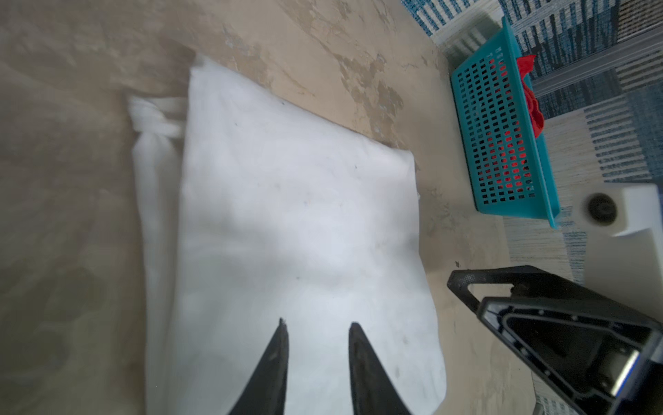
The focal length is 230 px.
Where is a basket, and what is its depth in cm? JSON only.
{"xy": [512, 179], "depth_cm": 40.0}
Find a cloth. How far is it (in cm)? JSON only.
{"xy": [279, 215], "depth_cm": 13.5}
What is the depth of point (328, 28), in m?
0.238
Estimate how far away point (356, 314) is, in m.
0.158
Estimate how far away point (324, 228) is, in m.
0.154
